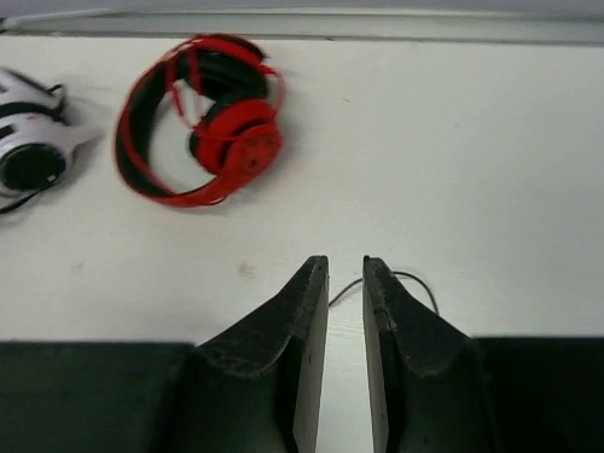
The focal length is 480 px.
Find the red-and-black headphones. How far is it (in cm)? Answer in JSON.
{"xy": [236, 140], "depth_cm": 41.3}
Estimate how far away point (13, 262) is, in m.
0.53
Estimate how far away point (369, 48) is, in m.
0.50
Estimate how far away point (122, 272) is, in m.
0.49
